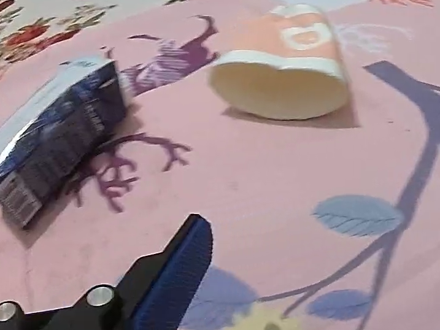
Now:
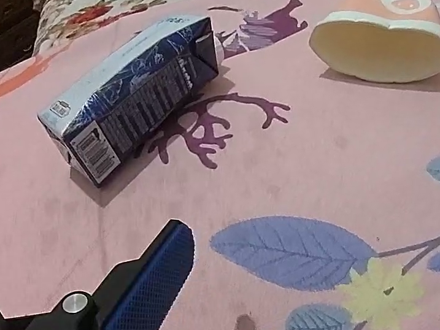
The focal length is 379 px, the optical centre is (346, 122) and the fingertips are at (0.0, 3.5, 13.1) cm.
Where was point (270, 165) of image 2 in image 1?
[169, 209]
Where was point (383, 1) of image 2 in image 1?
[283, 36]
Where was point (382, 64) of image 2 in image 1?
[279, 101]
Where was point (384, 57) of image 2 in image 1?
[281, 95]
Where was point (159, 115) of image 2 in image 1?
[72, 159]
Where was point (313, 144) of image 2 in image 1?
[209, 187]
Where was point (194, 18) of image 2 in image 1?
[101, 62]
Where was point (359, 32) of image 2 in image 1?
[254, 72]
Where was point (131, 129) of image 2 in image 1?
[48, 175]
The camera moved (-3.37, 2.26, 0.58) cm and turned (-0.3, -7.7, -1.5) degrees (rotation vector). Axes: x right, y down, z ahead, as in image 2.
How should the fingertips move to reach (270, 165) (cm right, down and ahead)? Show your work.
Match in image 1: (169, 209)
Lens distortion: too large to triangulate
Depth by eye: about 19.8 cm
Right of the camera = (x - centre x) * depth / focal length = (270 - 346) * 19.8 / 379 = -4.0 cm
Down from the camera = (y - centre y) * depth / focal length = (165 - 122) * 19.8 / 379 = 2.2 cm
Offset = (right, down, depth) - fingertips = (-4.0, 2.2, 19.8) - (0.0, 3.5, 13.1) = (-4.0, -1.3, 6.7) cm
Between the fingers? no
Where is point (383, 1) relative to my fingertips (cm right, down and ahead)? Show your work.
Match in image 1: (283, 36)
Lens distortion: too large to triangulate
Depth by eye: about 26.0 cm
Right of the camera: about 2.7 cm
Down from the camera: about -8.6 cm
Offset = (right, down, depth) - fingertips = (2.7, -8.6, 26.0) - (0.0, 3.5, 13.1) = (2.7, -12.1, 12.9) cm
Between the fingers? no
